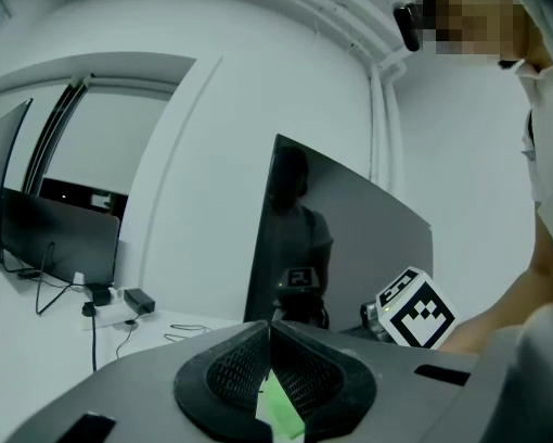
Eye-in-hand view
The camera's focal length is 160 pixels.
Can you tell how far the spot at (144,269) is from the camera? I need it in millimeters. 454 millimeters.
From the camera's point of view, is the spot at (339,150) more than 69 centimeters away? Yes.
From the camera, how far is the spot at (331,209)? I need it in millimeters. 277 millimeters.
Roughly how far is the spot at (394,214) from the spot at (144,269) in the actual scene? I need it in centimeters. 77.3 centimeters.
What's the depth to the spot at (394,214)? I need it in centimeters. 36.5 centimeters.
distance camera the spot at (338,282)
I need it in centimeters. 25.6 centimeters.
